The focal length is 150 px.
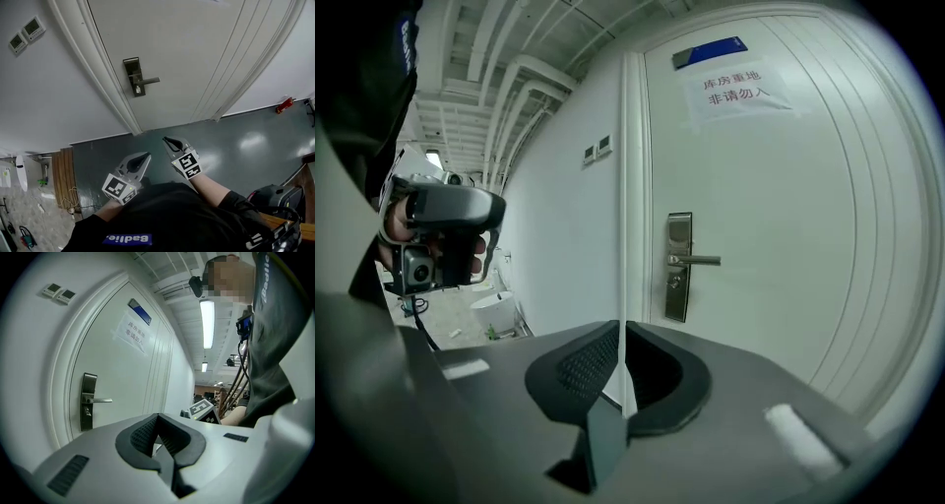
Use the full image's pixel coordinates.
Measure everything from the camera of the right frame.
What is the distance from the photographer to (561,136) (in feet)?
2.775

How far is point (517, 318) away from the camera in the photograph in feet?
6.971

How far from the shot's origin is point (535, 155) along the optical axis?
46.37 inches

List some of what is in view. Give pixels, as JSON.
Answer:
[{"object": "hairline slit", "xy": [622, 322]}, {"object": "paper notice", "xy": [736, 87]}, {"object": "lock plate", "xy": [679, 265]}]

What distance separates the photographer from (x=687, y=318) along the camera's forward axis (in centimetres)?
41.9

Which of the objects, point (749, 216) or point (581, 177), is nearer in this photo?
point (749, 216)

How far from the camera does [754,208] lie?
0.289m

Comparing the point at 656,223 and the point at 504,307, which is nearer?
the point at 656,223

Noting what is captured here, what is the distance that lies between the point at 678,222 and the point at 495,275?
13.019ft

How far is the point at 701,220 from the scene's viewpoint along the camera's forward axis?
14.92 inches

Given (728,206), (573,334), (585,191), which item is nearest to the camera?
(573,334)

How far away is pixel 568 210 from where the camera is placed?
797 millimetres

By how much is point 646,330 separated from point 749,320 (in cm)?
39.3

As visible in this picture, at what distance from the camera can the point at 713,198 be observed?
13.88 inches

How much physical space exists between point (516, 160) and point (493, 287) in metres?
2.613

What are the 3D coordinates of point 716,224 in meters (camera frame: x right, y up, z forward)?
(0.227, 0.064, 0.353)

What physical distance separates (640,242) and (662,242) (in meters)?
0.076

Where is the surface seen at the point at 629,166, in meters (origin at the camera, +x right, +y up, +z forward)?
(-0.001, 0.297, 0.487)
